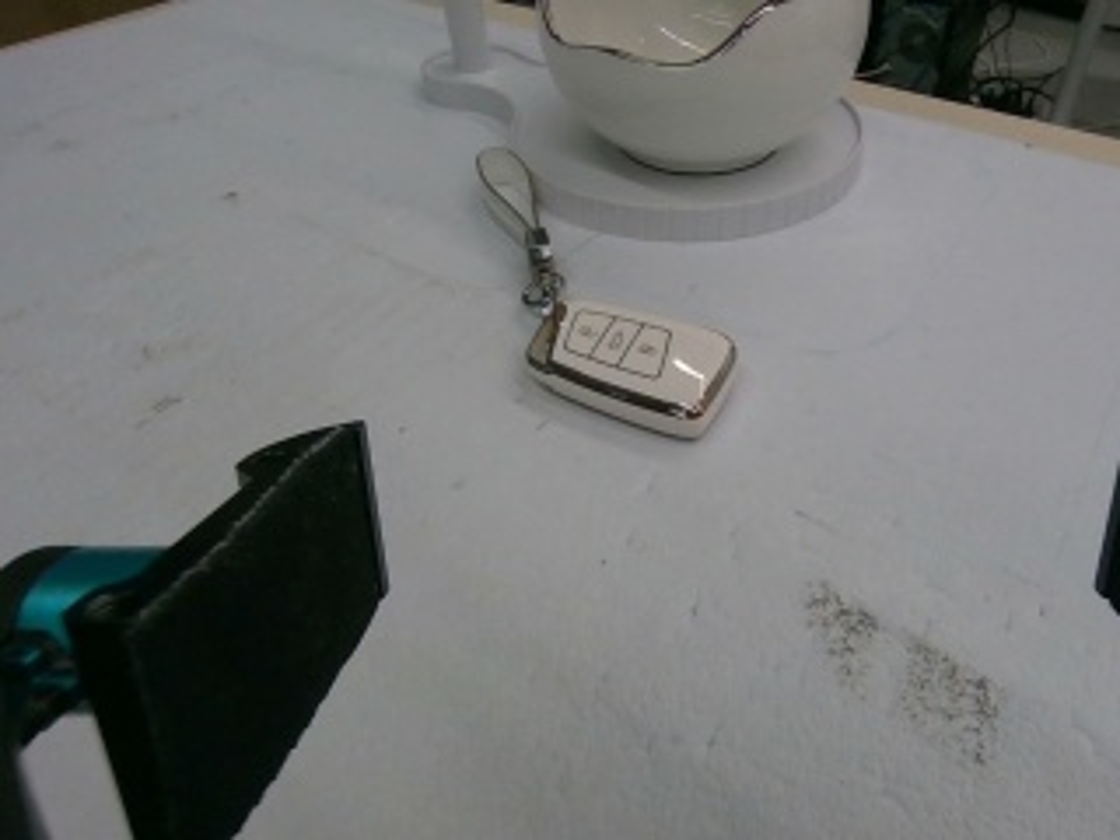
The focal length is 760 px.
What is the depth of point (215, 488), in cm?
22.1
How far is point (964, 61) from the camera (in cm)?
162.1
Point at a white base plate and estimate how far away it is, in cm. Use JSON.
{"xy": [624, 201], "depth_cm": 31.1}
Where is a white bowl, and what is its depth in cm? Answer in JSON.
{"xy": [701, 78], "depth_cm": 27.0}
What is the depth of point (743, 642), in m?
0.18
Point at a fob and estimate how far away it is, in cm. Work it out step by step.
Pixel: (638, 365)
Edges: (535, 337), (727, 392)
Apparent size = √((727 − 535)² + (392 − 337)²) = 200 px
True size ≈ 6.5 cm
Distance = focal length × true size ÷ apparent size = 760 × 6.5 ÷ 200 = 24.7 cm
